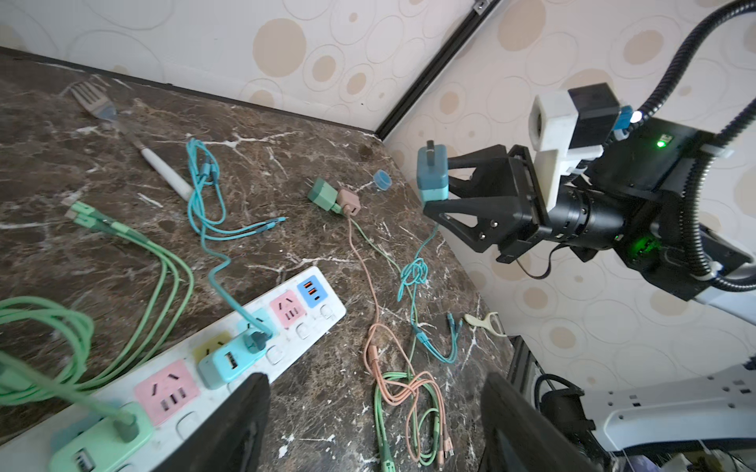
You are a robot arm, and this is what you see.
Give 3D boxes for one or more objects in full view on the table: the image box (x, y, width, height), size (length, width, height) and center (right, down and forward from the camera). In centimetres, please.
1. fork with white handle: [71, 81, 123, 120], [17.3, 2.0, 2.2], [-29.3, -10.7, 31.2] cm

